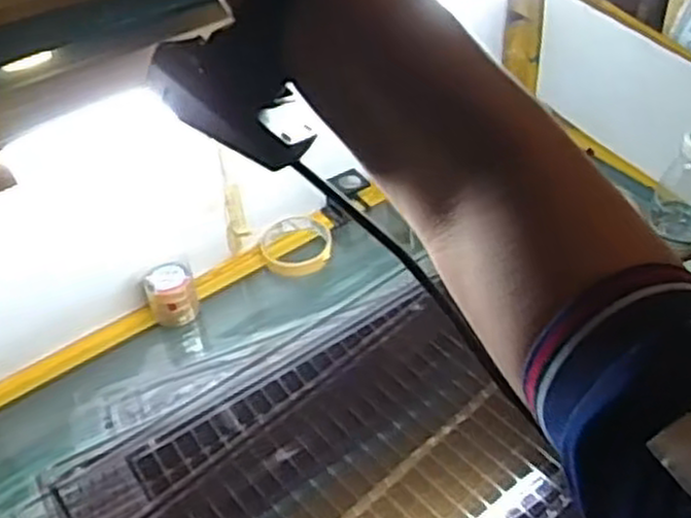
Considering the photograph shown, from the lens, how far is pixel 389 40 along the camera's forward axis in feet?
0.994

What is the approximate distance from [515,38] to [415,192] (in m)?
0.918

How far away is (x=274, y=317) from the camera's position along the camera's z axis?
1135mm

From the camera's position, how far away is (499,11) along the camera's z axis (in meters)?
1.095

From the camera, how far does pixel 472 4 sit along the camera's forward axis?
1.100 meters

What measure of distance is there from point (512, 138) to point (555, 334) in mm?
74

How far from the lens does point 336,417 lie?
0.846 m

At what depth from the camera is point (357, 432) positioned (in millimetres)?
833

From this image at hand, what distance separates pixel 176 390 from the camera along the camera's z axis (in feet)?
2.901

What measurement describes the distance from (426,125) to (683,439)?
142mm

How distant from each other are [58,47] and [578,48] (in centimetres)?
86.2

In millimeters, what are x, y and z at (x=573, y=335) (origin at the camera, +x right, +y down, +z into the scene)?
(73, 25, 254)

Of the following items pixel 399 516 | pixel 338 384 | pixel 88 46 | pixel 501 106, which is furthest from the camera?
pixel 338 384

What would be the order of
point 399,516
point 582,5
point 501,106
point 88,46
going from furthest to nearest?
point 582,5, point 399,516, point 88,46, point 501,106

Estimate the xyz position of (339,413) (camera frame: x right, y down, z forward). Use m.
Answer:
(-0.004, 0.158, 0.848)

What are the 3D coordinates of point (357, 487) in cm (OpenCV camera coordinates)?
(1.4, 21.6, 78.5)

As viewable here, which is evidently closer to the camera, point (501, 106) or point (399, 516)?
point (501, 106)

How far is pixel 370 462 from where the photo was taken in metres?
0.803

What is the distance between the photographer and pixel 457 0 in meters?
1.100

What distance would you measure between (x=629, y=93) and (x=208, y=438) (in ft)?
2.234

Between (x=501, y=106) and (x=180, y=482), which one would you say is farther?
(x=180, y=482)

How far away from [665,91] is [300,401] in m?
0.589

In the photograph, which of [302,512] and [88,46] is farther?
[302,512]
